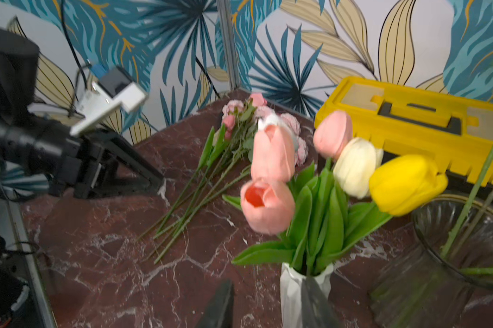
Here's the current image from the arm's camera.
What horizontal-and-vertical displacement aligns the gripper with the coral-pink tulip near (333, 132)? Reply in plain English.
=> That's 57 mm to the right and 11 mm up.
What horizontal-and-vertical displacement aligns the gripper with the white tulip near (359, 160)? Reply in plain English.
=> That's 72 mm to the right and 0 mm up.
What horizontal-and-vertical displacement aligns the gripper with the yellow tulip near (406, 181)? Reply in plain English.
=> That's 91 mm to the right and 4 mm up.
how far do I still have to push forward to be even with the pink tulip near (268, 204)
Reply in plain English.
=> The pink tulip near (268, 204) is 48 mm ahead.
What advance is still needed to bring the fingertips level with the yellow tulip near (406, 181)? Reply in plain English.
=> About 70 mm along the axis.
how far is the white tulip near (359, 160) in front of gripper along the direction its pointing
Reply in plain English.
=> Estimated 103 mm.
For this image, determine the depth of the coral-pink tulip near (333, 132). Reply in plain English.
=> Roughly 207 mm from the viewpoint.
